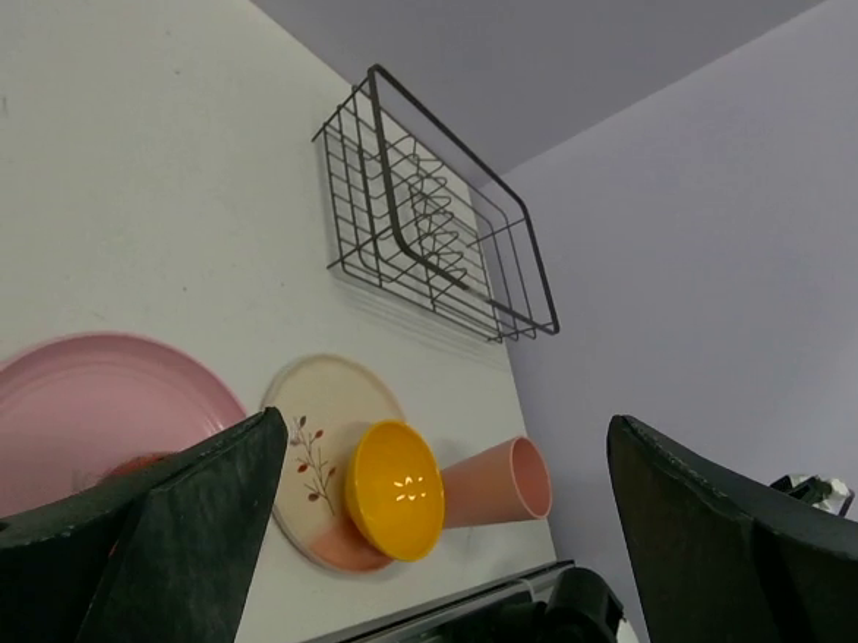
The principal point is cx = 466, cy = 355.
Question: Find x, y, z, in inches, such that the cup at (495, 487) is at the fingertip point plus (x, y, z) along the camera axes x right, y forward, z up.
Answer: 1.4, 16.4, -4.4

